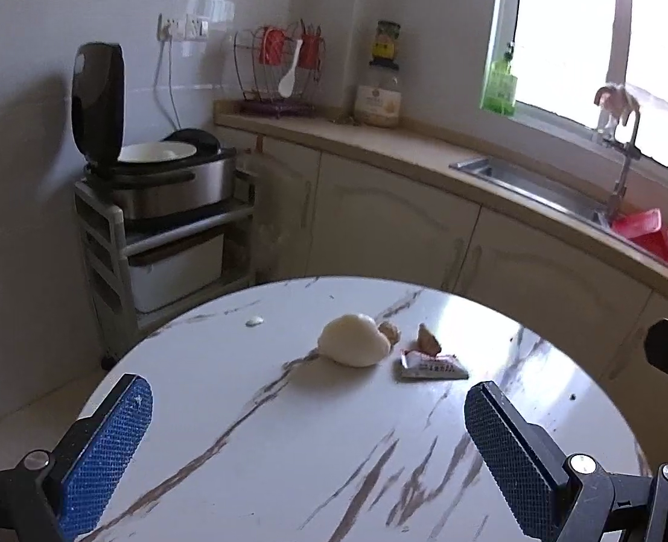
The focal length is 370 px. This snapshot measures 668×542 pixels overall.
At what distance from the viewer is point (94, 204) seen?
87.5cm

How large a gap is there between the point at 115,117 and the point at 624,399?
4.608 feet

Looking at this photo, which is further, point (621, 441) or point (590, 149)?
point (590, 149)

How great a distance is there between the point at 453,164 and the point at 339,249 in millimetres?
400

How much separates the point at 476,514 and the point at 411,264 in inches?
31.06

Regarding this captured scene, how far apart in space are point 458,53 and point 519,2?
1.164ft

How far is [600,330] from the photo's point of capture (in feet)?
2.48

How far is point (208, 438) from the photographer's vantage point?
278 mm

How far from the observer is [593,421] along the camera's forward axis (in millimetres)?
346

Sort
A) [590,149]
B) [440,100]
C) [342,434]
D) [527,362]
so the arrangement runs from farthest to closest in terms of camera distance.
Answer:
[440,100] > [590,149] > [527,362] > [342,434]

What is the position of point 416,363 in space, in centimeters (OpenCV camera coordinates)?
(8.7, 9.7, 40.2)

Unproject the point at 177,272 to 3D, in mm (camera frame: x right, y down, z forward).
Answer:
(-436, 2, 1040)

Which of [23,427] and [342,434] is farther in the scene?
[23,427]

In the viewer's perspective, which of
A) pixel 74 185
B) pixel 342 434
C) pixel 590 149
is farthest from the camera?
pixel 590 149

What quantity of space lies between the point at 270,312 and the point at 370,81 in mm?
1214

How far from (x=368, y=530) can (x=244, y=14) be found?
4.742 feet

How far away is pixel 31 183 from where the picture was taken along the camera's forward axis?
811 millimetres

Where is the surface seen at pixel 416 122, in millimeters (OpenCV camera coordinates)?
(323, -567, 1411)

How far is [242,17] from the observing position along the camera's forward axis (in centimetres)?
113.6

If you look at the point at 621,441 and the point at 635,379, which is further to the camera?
the point at 635,379

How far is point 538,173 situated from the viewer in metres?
1.21

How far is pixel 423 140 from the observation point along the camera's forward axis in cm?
126.6

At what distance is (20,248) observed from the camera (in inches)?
33.42
